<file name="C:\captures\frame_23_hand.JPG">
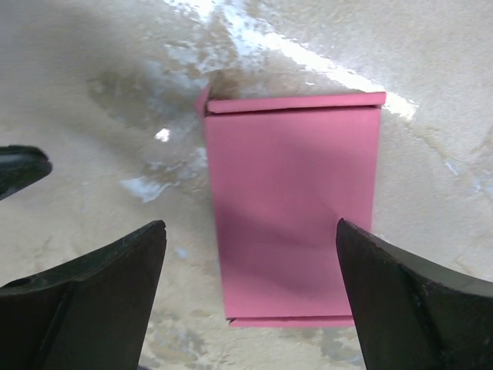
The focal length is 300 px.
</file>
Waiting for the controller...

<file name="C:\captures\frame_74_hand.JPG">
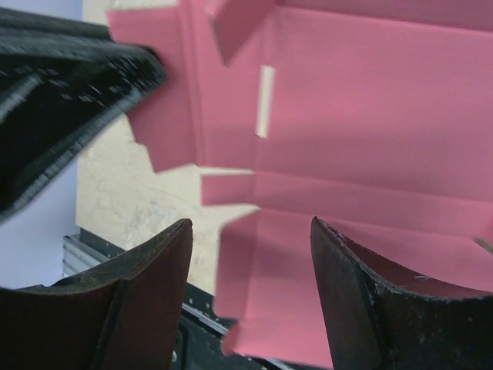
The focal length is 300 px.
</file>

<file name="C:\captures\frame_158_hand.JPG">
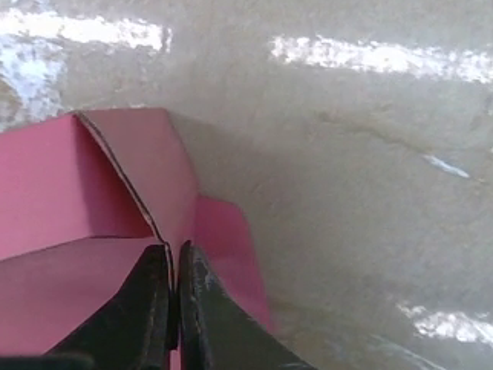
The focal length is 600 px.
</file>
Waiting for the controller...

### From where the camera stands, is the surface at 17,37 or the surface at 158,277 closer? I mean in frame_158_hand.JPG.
It's the surface at 158,277.

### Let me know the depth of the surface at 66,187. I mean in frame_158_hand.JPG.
Somewhere near 0.109 m.

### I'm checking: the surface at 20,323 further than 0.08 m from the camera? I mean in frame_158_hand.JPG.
Yes.

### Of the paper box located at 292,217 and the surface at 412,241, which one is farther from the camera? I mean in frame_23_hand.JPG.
The surface at 412,241 lies farther out.

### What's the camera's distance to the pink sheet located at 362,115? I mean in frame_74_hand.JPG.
It's roughly 0.121 m from the lens.

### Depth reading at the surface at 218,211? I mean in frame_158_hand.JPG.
Close to 0.183 m.

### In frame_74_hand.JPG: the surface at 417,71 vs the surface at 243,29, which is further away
The surface at 417,71 is deeper.

